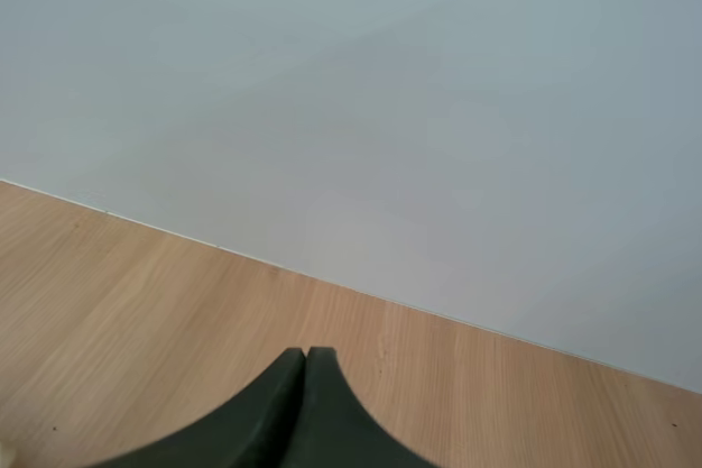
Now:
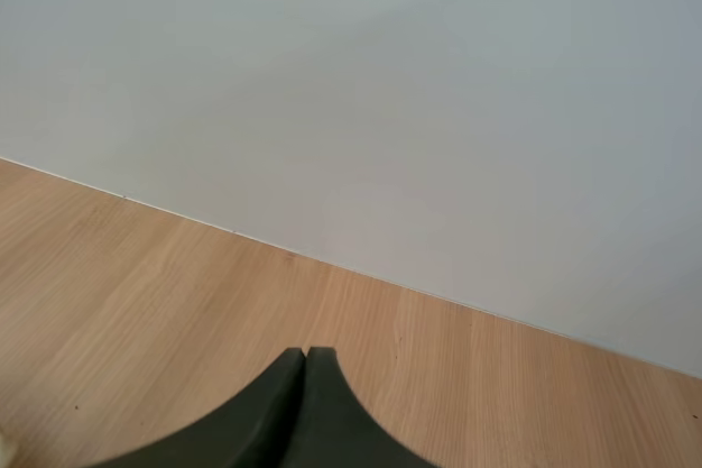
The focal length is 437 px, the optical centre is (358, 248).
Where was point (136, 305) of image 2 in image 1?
[117, 322]
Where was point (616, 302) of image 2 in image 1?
[596, 313]
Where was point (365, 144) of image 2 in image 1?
[347, 160]
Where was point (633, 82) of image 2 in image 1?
[605, 101]
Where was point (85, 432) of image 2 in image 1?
[63, 454]
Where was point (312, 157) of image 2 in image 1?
[295, 173]
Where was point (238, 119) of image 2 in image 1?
[221, 135]
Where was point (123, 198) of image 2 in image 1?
[106, 213]
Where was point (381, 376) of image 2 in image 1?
[366, 390]
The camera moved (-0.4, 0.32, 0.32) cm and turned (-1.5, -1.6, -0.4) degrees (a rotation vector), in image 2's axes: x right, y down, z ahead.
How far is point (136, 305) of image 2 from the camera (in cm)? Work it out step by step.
Same point in image 1: (117, 322)
Lens distortion: small
Without the rotation = (117, 322) rotated by (1.5, 1.6, 0.4) degrees = (133, 308)
Disparity in x = 133 - 136 = -3 px, too small to triangulate
Estimated depth: about 40.3 cm
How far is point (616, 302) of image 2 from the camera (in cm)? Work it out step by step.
Same point in image 1: (596, 313)
Lens distortion: small
Without the rotation = (596, 313) rotated by (1.5, 1.6, 0.4) degrees = (611, 304)
Disparity in x = 611 - 616 = -5 px, too small to triangulate
Estimated depth: about 43.7 cm
